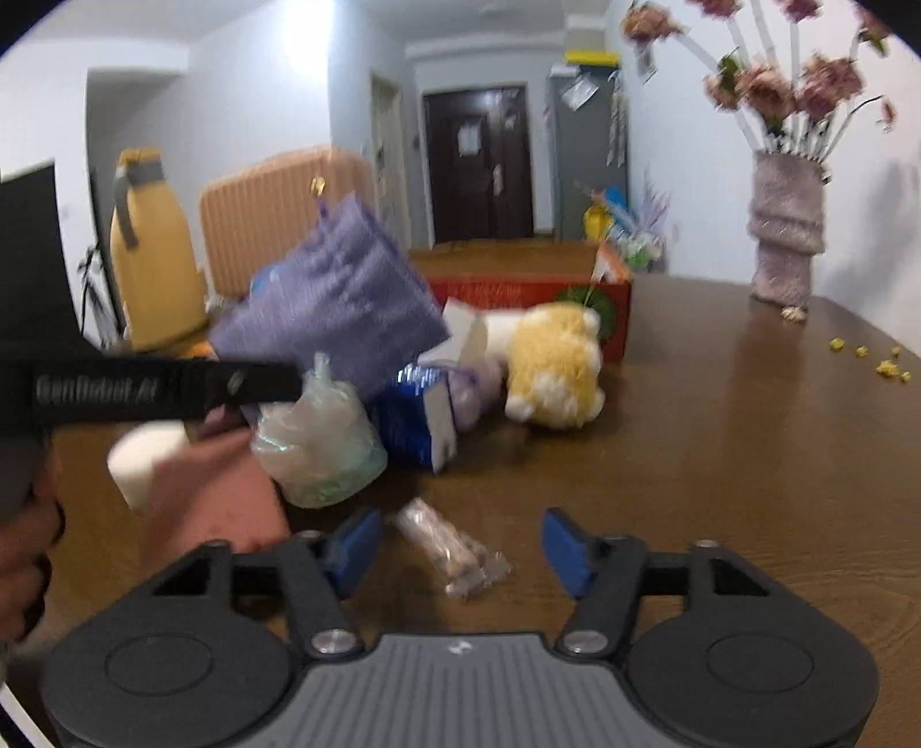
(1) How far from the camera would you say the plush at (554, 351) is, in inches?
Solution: 9.4 in.
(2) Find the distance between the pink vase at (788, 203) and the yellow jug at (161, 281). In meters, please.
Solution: 0.903 m.
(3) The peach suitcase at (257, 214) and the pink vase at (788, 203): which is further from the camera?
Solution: The peach suitcase.
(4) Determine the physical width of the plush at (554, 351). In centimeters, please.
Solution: 5.5 cm.
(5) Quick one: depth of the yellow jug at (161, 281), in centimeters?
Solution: 48.7 cm.
